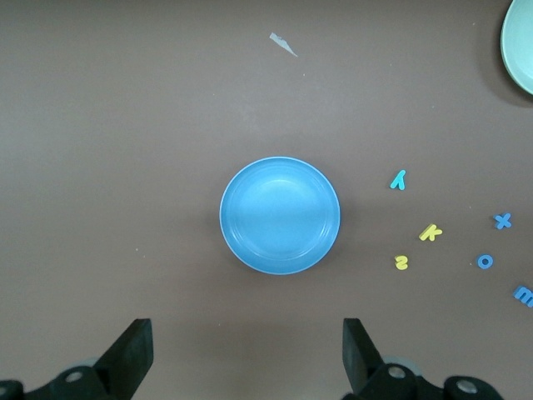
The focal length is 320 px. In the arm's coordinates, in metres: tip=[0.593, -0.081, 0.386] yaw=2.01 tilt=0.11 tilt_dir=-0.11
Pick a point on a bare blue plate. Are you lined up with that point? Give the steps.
Bare blue plate: pixel (280, 214)
Going straight down, the gripper lands at: (276, 198)
Error right in the image ≈ 0.006 m
Error up in the image ≈ -0.028 m
Image right, in the arm's axes = (cos(yaw), sin(yaw)) = (cos(2.01), sin(2.01)) = (-0.425, 0.905)
Image up, in the arm's axes = (-sin(yaw), cos(yaw)) = (-0.905, -0.425)
Move = error right × image right + error up × image up = 0.006 × (-0.425, 0.905) + (-0.028) × (-0.905, -0.425) = (0.023, 0.017) m
Target = tip + move = (0.593, -0.081) + (0.023, 0.017) = (0.616, -0.064) m
Length of the move = √(0.023² + 0.017²) = 0.029 m
Lined up (within 0.02 m)? 0.029 ≥ 0.02, so no
